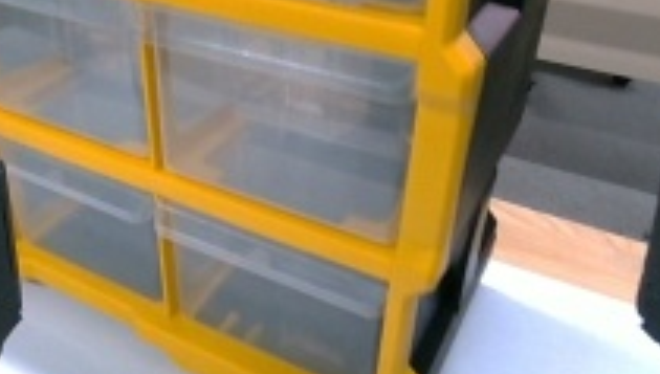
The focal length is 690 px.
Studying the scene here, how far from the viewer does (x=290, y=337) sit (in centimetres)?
33.3

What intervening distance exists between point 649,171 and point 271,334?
1.560 metres

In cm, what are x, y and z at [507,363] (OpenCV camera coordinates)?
(9.5, 9.4, 38.6)

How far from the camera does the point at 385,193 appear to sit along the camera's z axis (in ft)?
0.858

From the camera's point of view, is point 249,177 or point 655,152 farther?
point 655,152

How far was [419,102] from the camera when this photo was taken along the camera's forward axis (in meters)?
0.227

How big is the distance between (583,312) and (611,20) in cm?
107.5

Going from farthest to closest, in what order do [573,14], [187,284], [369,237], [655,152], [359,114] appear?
[655,152] > [573,14] > [187,284] > [369,237] > [359,114]

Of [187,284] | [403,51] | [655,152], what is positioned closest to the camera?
[403,51]

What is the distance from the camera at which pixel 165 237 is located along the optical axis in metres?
0.330

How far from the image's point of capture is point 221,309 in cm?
34.7

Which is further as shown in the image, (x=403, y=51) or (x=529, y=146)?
(x=529, y=146)

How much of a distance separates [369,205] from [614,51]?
1258 mm

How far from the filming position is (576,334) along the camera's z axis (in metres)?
0.405

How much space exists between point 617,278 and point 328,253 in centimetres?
27.3

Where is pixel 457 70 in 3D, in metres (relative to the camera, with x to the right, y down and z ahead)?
(0.039, -0.036, 0.214)

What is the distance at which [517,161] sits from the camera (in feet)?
5.556

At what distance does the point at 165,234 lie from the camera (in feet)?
1.030

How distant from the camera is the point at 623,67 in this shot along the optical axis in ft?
4.525

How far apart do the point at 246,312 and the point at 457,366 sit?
0.122m

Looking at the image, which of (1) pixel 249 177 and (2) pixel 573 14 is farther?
(2) pixel 573 14

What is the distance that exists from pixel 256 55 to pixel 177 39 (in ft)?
0.117

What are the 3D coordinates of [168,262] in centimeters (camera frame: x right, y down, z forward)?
(-8.2, 3.8, 34.1)
